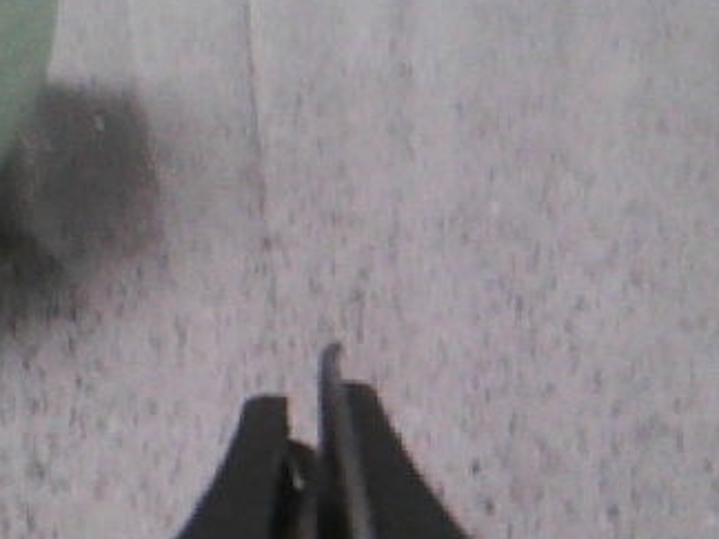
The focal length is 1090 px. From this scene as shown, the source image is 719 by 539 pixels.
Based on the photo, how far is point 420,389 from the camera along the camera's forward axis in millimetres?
254

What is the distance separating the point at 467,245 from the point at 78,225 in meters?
0.115

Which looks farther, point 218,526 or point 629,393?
point 629,393

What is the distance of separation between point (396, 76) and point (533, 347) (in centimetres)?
17.5

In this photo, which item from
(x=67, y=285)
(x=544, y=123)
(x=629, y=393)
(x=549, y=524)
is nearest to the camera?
(x=549, y=524)

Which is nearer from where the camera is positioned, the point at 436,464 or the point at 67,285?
the point at 436,464

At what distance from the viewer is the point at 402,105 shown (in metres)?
0.389

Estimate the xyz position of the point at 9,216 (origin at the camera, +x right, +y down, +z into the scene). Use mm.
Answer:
(-107, -16, 328)

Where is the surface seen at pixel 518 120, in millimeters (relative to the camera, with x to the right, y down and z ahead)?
(54, -51, 375)

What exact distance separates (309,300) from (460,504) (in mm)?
79

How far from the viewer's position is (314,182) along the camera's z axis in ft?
1.120

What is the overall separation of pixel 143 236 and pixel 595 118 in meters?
0.161

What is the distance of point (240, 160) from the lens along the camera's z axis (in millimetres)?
357

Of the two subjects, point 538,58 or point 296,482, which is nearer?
point 296,482

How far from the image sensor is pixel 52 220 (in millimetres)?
325

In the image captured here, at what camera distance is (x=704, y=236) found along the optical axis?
0.308 metres

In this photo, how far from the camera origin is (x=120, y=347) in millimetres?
270

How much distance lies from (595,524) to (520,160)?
15.6 centimetres

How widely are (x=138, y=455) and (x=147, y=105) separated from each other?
7.52 inches

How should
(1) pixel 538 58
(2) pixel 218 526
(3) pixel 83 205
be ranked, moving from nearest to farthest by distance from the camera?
(2) pixel 218 526 < (3) pixel 83 205 < (1) pixel 538 58

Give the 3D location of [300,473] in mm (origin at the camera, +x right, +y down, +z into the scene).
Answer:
(-5, 18, 96)

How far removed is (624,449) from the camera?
0.236 metres

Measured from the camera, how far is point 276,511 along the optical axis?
9.0 centimetres
